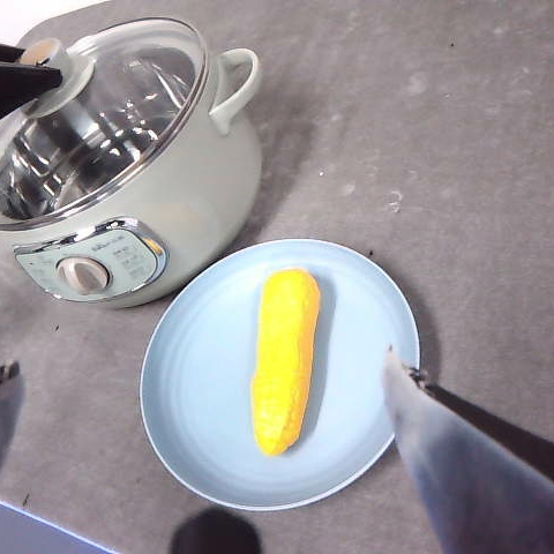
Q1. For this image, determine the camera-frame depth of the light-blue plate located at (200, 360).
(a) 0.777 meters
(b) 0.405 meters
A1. b

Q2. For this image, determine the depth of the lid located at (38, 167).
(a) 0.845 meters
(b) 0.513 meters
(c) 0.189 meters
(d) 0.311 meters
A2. b

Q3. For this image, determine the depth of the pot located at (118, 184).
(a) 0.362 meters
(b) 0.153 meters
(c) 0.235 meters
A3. a

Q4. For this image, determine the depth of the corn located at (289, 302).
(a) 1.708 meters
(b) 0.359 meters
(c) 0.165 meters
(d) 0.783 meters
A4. b

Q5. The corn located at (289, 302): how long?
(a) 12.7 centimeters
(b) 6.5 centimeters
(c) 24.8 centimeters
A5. a

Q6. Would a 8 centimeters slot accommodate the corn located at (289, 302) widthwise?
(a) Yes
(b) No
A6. a

